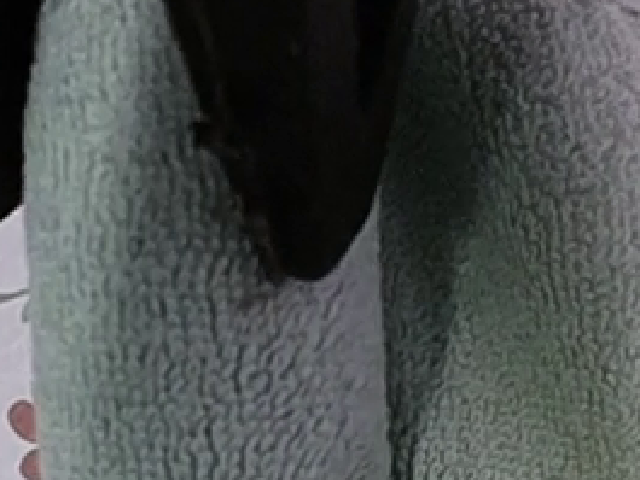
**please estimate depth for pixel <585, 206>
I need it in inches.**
3.8

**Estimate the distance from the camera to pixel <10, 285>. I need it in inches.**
4.9

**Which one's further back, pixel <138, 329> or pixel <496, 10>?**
pixel <496, 10>

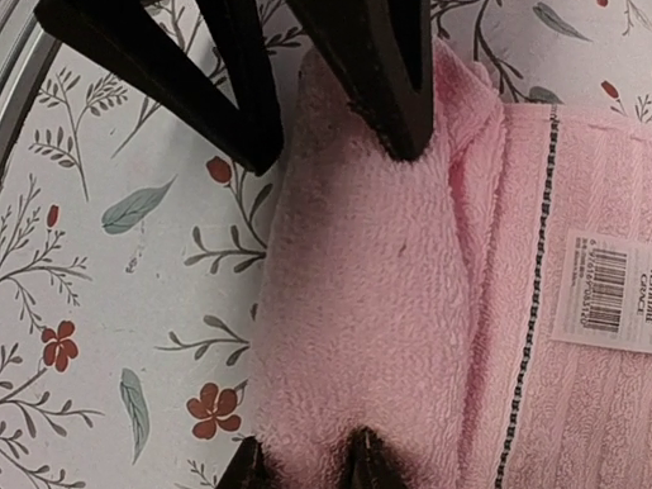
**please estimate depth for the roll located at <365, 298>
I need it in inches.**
3.6

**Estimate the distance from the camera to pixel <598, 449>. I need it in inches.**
3.9

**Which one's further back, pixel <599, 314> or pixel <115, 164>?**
pixel <115, 164>

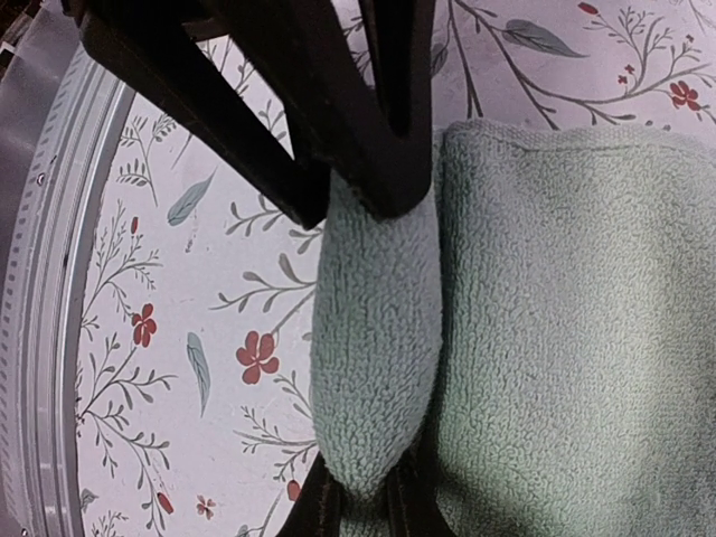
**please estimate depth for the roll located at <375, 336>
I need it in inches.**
3.1

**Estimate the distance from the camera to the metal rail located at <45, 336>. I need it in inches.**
7.0

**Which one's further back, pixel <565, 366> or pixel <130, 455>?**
pixel <130, 455>

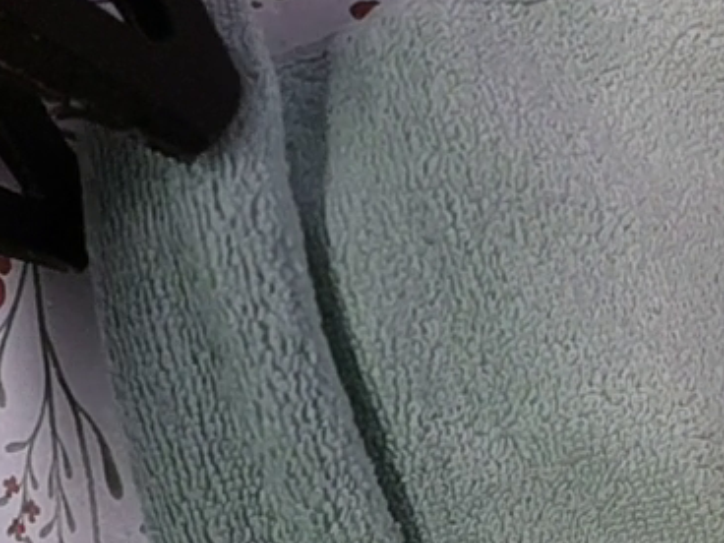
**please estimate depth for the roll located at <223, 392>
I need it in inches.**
3.9

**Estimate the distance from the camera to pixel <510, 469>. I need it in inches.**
3.8

